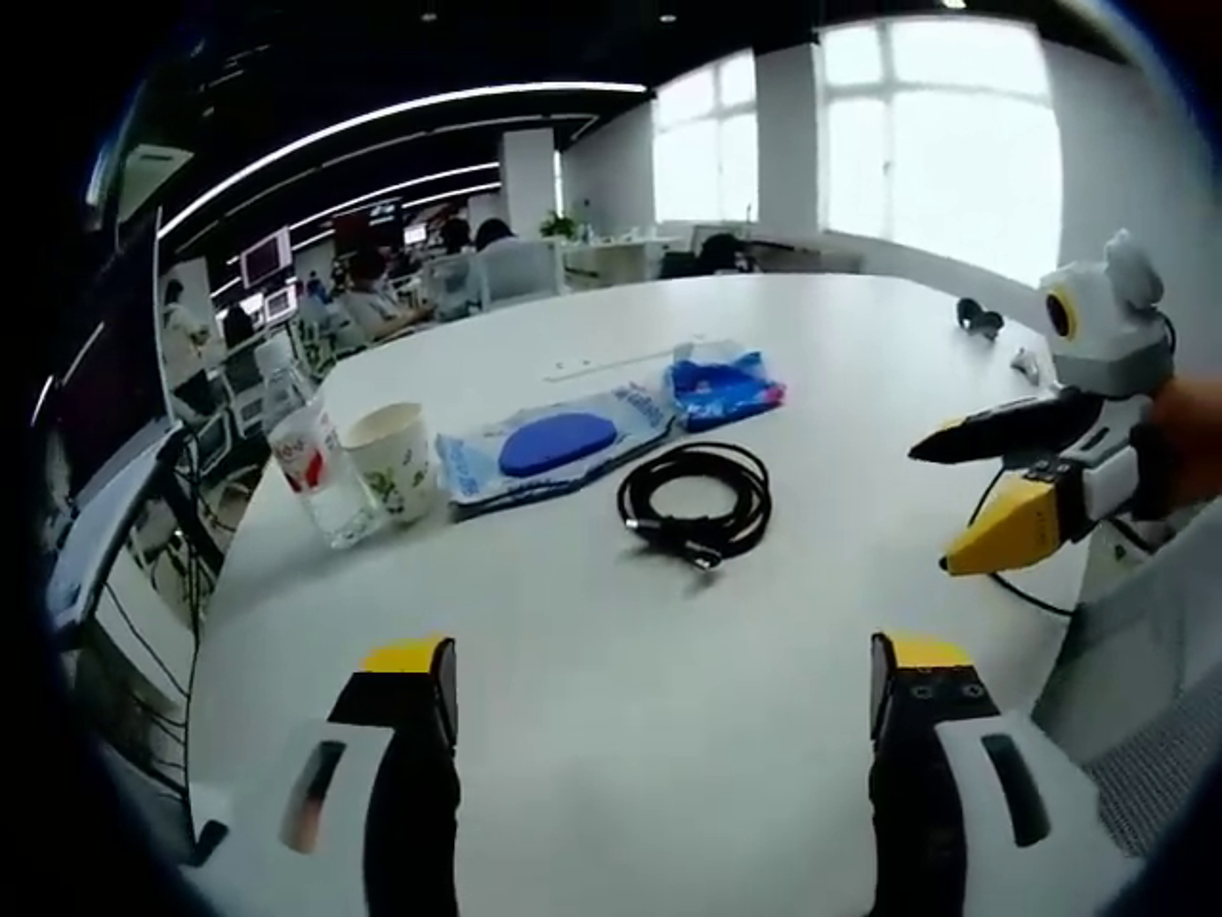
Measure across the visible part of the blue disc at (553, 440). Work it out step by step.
Physical size ~ 11.0 cm
Edges: (499, 460), (610, 420)
Size in the image = sqrt((610 - 499)**2 + (460 - 420)**2) = 118 px
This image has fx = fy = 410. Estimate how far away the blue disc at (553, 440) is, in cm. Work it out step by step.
Depth = focal length * physical size / size in the image = 410 * 11.0 / 118 = 38.2 cm
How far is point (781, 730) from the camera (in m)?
0.158
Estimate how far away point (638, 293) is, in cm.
96.7
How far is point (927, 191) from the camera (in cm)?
156.5
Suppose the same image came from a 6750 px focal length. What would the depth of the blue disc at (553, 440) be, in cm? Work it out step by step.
Depth = focal length * physical size / size in the image = 6750 * 11.0 / 118 = 629.2 cm
